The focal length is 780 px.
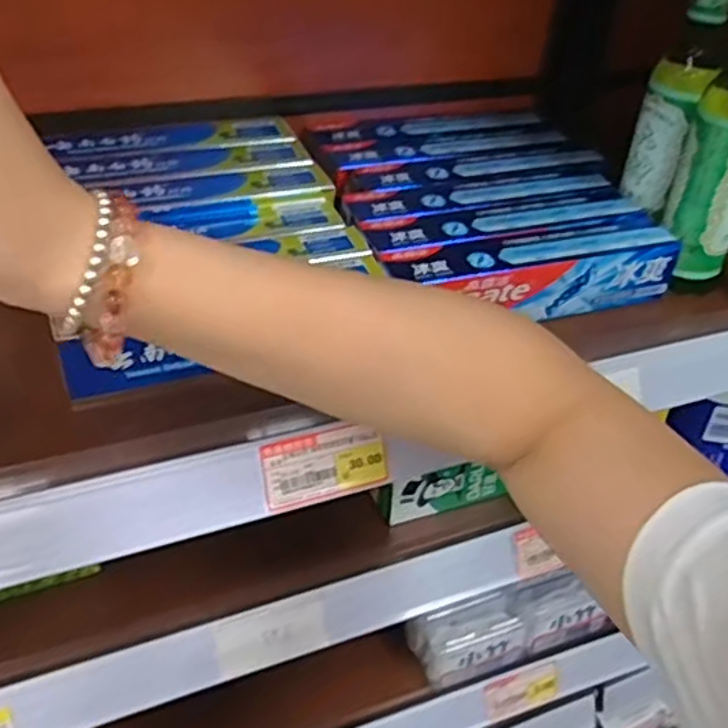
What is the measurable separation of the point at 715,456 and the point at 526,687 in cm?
26.5

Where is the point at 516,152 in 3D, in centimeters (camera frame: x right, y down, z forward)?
(12.2, -16.9, 61.3)

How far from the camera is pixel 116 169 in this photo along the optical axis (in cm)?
52.8

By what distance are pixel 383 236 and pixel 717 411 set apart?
13.89 inches

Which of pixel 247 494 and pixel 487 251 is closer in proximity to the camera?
pixel 247 494

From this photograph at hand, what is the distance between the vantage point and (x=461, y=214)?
1.724 ft

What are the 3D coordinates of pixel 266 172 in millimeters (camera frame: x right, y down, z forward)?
(-67, -133, 538)

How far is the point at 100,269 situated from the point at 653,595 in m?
0.22

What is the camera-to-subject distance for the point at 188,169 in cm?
53.2

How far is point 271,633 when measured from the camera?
1.680ft

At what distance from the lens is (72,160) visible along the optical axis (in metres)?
0.53

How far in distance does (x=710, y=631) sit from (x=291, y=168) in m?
0.41

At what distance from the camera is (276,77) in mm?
612

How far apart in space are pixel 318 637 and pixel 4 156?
386 millimetres

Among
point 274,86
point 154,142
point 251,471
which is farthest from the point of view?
point 274,86

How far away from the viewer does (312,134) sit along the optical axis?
24.01 inches

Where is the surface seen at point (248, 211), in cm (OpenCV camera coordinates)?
(-7.5, -10.0, 51.1)

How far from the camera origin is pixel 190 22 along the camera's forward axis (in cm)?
57.2

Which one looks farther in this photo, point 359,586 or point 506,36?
point 506,36

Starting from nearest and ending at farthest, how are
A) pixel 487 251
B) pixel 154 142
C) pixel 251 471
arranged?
pixel 251 471
pixel 487 251
pixel 154 142

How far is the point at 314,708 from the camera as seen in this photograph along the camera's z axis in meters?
0.64

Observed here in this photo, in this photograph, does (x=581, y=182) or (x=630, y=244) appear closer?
(x=630, y=244)

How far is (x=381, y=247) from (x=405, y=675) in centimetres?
37.5
